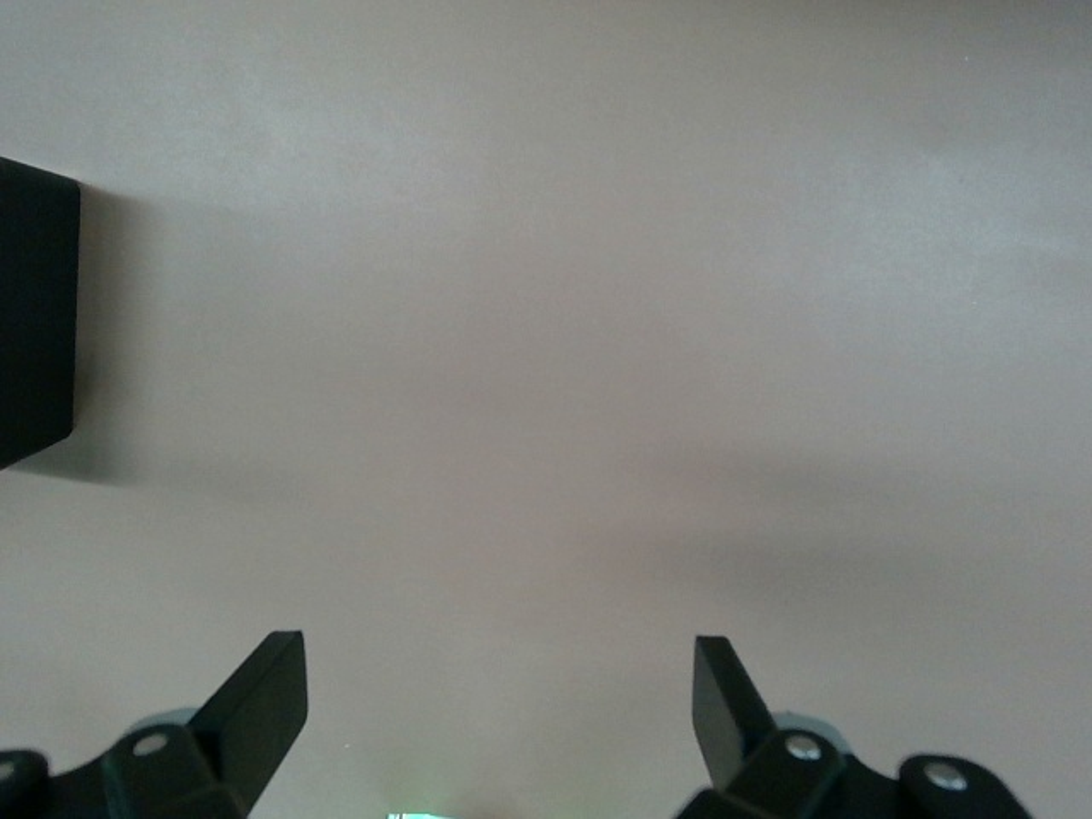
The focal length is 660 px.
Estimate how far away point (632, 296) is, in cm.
54.9
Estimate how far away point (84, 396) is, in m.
0.569
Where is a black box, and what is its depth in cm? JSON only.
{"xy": [40, 203], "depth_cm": 50.1}
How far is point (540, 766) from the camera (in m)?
0.637
